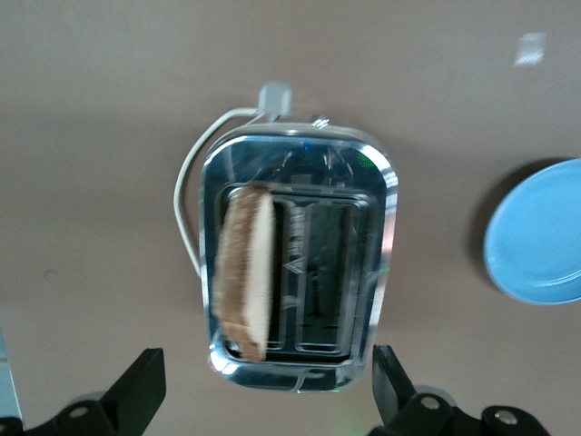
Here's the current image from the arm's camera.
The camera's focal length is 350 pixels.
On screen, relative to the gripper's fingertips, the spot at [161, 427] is lower.
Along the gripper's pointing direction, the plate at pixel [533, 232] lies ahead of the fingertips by 29.3 centimetres.
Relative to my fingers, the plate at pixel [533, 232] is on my right.
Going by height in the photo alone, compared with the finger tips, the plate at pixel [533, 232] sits higher.
